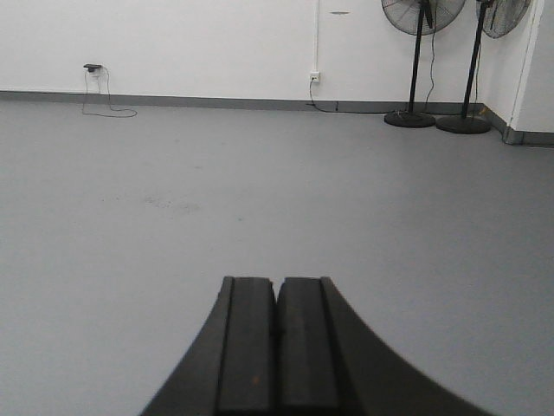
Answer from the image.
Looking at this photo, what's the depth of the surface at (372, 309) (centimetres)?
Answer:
145 cm
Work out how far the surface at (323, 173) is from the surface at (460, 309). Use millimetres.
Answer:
1224 mm
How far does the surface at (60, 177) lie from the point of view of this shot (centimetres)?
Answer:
251 cm
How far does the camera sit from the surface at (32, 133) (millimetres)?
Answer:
3284 mm
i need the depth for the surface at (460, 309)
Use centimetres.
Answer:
145 cm
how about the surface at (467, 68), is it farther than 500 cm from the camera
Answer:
no
